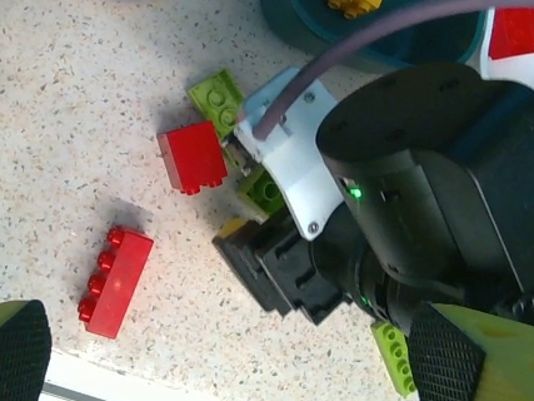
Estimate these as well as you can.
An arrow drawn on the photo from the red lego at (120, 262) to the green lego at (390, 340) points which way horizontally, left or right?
Right.
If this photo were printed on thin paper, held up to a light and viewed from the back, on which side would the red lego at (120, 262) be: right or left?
Right.
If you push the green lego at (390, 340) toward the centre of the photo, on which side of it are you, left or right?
Right.
